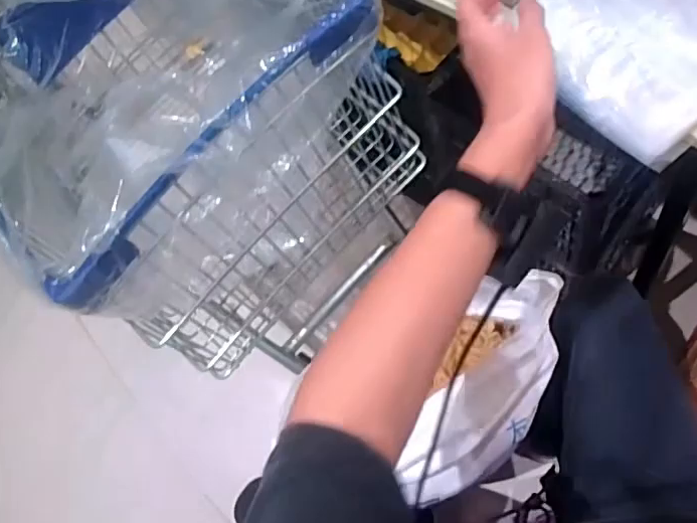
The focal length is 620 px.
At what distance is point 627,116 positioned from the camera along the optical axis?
1.671 feet

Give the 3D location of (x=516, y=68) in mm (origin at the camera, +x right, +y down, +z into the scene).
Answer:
(110, -135, 404)

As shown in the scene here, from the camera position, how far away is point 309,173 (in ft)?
2.027

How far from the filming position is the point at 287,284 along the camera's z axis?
2.454ft

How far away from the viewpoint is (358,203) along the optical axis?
0.740 meters

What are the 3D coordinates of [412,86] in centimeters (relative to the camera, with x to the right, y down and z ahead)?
(8.7, -26.2, 90.3)

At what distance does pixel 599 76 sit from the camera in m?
0.529

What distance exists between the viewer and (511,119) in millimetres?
399

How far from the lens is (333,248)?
75.8 centimetres

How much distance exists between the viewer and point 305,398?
0.375 metres

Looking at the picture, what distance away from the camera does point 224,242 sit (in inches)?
23.40
